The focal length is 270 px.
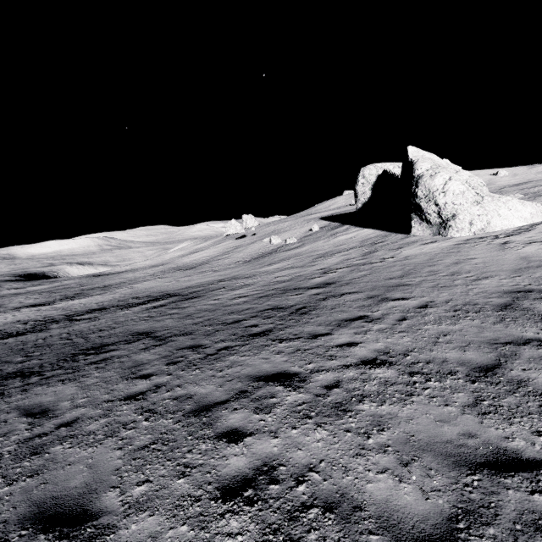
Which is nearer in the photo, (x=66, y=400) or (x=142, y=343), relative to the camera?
(x=66, y=400)

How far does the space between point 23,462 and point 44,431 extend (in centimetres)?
95

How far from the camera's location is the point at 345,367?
6453 millimetres

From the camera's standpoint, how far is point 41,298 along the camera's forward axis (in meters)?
43.2

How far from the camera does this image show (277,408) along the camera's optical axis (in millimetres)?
5328

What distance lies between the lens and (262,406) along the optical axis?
5.47 m

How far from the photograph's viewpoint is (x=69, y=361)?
1021cm

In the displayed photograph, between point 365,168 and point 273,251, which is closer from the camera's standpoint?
point 365,168

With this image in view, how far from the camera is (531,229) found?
54.5 feet

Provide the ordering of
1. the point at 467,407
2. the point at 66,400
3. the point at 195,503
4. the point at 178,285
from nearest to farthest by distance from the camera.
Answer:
the point at 195,503 < the point at 467,407 < the point at 66,400 < the point at 178,285

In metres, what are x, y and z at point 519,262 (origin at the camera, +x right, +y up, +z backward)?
(11.21, 0.40, -12.23)

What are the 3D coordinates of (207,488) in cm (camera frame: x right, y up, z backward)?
(-88, -303, -379)

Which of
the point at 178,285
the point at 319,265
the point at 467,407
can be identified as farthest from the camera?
the point at 178,285

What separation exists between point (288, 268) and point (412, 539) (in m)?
20.3

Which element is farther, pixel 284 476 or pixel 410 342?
pixel 410 342

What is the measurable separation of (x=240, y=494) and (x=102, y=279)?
218 ft

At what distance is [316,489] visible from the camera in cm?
357

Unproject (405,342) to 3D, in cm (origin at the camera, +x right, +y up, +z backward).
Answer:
(357, -190, -720)

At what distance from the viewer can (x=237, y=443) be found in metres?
4.55

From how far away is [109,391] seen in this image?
23.2ft

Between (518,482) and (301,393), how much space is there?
337 centimetres

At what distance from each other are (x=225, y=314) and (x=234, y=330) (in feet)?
9.19

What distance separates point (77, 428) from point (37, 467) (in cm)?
96
